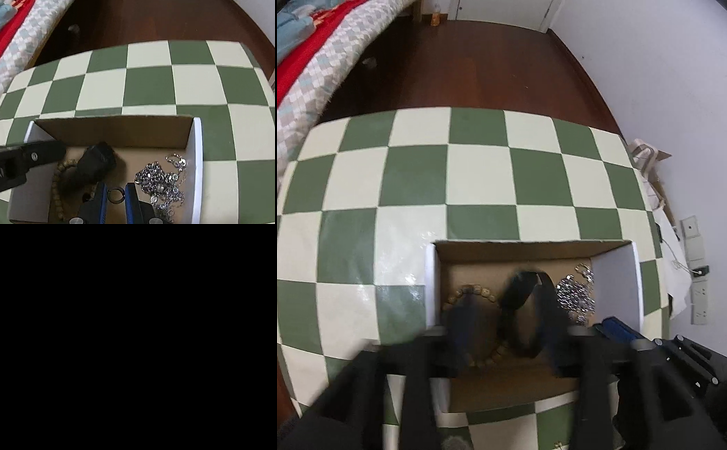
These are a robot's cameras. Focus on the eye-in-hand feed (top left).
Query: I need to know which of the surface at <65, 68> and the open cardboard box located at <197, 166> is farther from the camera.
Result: The surface at <65, 68>
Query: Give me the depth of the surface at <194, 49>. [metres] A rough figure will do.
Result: 0.30 metres
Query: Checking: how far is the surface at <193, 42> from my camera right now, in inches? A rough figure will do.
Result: 12 inches
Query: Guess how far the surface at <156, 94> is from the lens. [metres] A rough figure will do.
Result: 0.26 metres
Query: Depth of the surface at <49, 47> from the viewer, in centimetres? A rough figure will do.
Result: 127 centimetres
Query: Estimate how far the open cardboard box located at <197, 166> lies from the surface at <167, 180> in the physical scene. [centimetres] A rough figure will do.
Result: 7 centimetres
